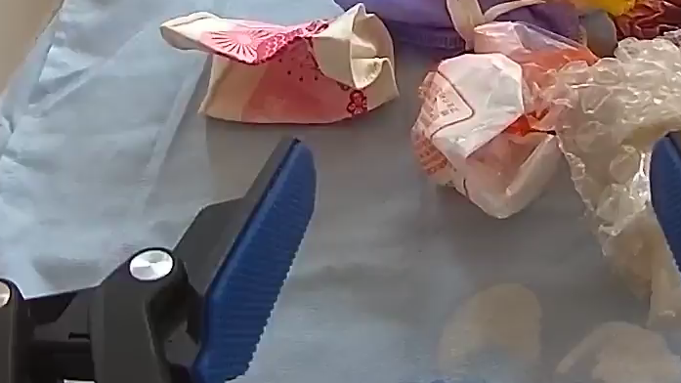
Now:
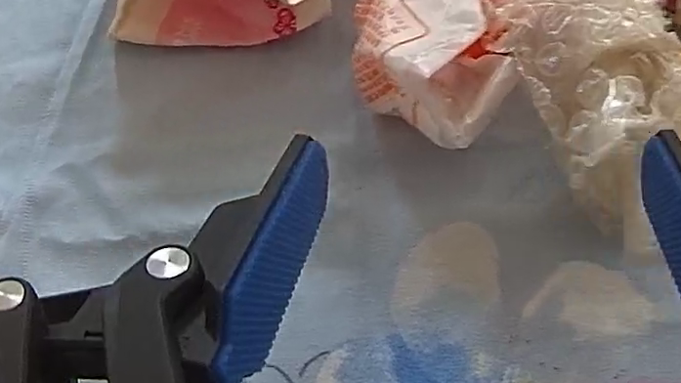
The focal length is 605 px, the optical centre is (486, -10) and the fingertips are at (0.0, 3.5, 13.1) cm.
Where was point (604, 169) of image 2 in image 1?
[632, 238]
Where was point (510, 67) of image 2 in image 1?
[551, 145]
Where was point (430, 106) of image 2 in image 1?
[473, 180]
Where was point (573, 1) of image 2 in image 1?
[610, 81]
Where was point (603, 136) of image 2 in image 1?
[628, 207]
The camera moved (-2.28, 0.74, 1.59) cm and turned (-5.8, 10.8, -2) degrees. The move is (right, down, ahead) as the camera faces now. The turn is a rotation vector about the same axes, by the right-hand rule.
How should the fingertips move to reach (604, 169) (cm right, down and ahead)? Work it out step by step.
Same point in image 1: (632, 238)
Lens distortion: large, but it has little effect on this depth
With the camera's turn undone = (632, 238) rotated by (5.8, -10.8, 2) degrees = (505, 166)
Shift in x = 505 - 604 = -99 px
Pixels from centre = 505 - 486 = 19 px
Depth = (focal length · move right - pixels from centre · move ahead) / shift = (605 · (-2.28) - 19 · 1.59) / (-99) = (-1379.4 - 30.21) / (-99) = -1409.61 / (-99) = 14.2 cm
Right of the camera ≈ 2.9 cm
Down from the camera ≈ 4.4 cm
From the fingertips = (right, down, depth) - fingertips = (2.9, 4.4, 14.2) - (0.0, 3.5, 13.1) = (2.9, 0.9, 1.1) cm
Would the fingertips close on that exact spot? maybe
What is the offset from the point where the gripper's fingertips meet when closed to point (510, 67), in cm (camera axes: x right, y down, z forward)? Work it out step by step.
Same point in image 1: (551, 145)
Lens distortion: small
With the camera's turn undone = (551, 145) rotated by (5.8, -10.8, 2) degrees = (432, 81)
Shift in x = 432 - 510 = -78 px
Pixels from centre = 432 - 486 = -54 px
Depth = (focal length · move right - pixels from centre · move ahead) / shift = (605 · (-2.28) - (-54) · 1.59) / (-78) = (-1379.4 - (-85.86)) / (-78) = -1293.54 / (-78) = 16.6 cm
Right of the camera = (x - centre x) · depth / focal length = (510 - 486) · 16.6 / 605 = 0.7 cm
Down from the camera = (y - centre y) · depth / focal length = (67 - (-10)) · 16.6 / 605 = 2.1 cm
From the fingertips = (right, down, depth) - fingertips = (0.7, 2.1, 16.6) - (0.0, 3.5, 13.1) = (0.7, -1.4, 3.5) cm
Would the fingertips close on that exact spot? no
